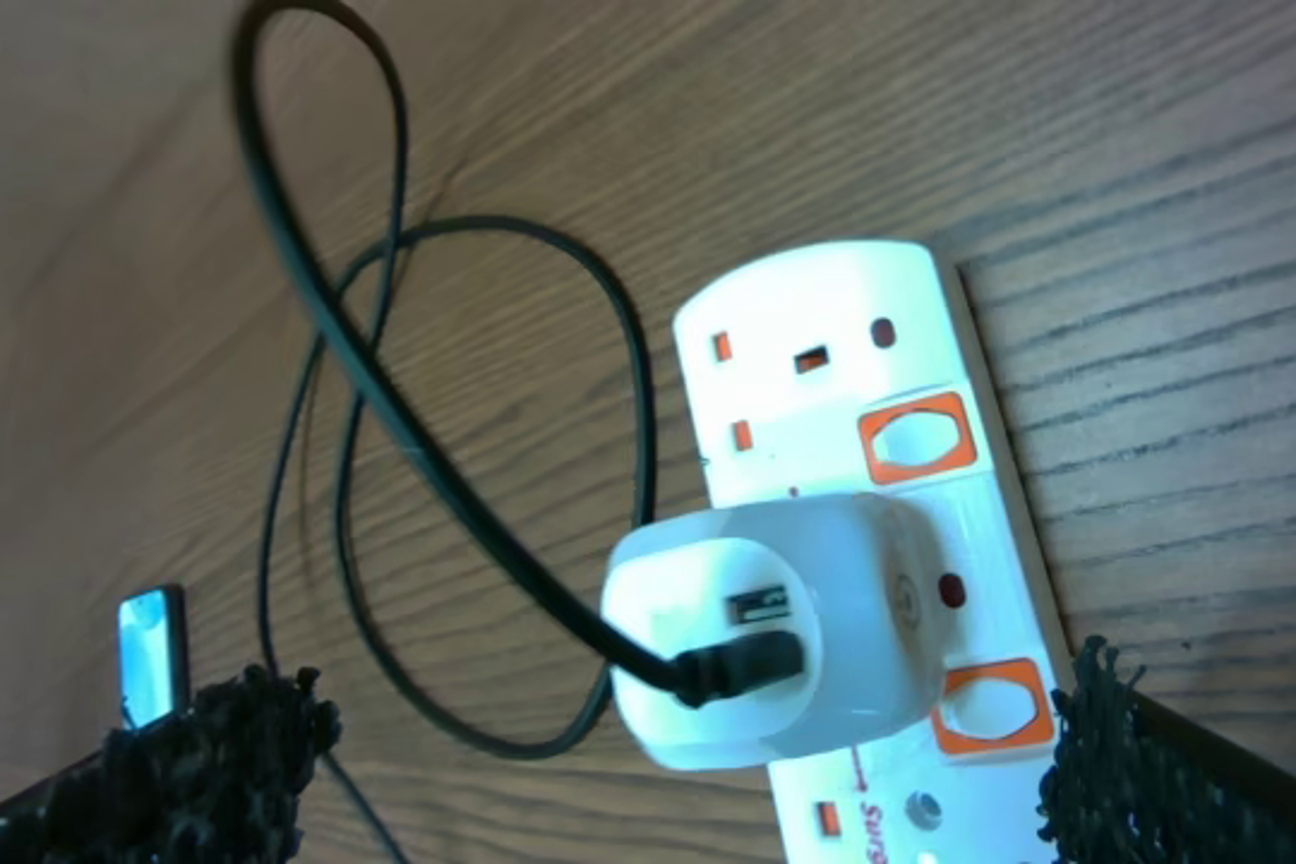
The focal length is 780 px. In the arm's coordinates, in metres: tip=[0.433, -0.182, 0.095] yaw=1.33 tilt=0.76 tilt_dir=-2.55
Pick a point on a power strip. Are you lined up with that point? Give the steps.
Power strip: at (829, 351)
Where the gripper would land if lowered straight down: (846, 645)
Gap right in the picture ≈ -0.018 m
Gap up in the picture ≈ 0.056 m
Picture right, in the arm's axes = (cos(yaw), sin(yaw)) = (cos(1.33), sin(1.33)) = (0.238, 0.971)
Picture up, in the arm's axes = (-sin(yaw), cos(yaw)) = (-0.971, 0.238)
Move = gap right × picture right + gap up × picture up = -0.018 × (0.238, 0.971) + 0.056 × (-0.971, 0.238) = (-0.059, -0.004) m
Target = tip + move = (0.433, -0.182) + (-0.059, -0.004) = (0.374, -0.186) m
Length of the move = √((-0.059)² + (-0.004)²) = 0.059 m
Lined up (within 0.02 m)? 0.059 ≥ 0.02, so no
